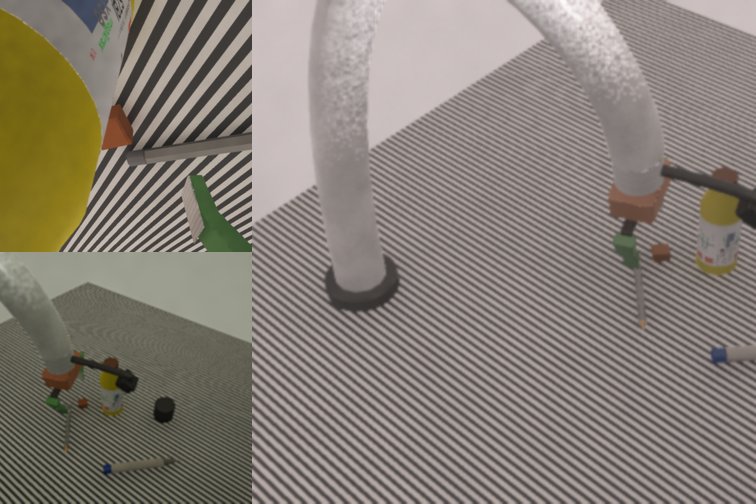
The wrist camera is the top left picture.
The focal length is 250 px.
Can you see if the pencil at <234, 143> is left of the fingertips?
no
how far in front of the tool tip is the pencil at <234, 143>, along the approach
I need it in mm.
roughly 14 mm
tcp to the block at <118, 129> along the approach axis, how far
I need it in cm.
roughly 1.8 cm
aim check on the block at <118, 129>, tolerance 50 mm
yes
